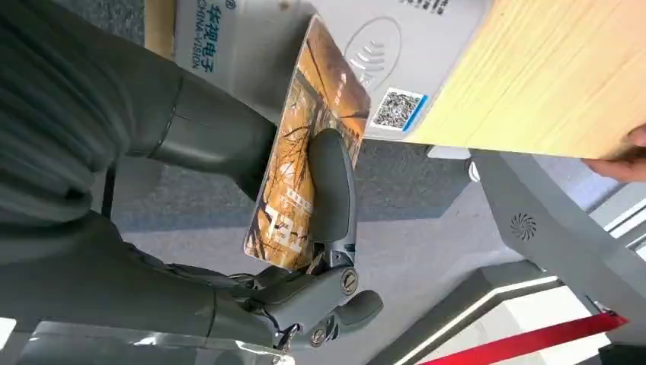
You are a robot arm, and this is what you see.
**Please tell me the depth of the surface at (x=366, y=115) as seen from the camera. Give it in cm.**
15.9 centimeters

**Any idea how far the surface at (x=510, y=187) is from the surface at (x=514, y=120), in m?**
1.014 meters

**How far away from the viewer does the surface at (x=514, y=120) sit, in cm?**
25.5 centimeters

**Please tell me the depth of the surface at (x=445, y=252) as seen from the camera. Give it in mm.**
2406 millimeters

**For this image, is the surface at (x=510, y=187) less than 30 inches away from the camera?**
no

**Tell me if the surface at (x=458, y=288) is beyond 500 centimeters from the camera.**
no

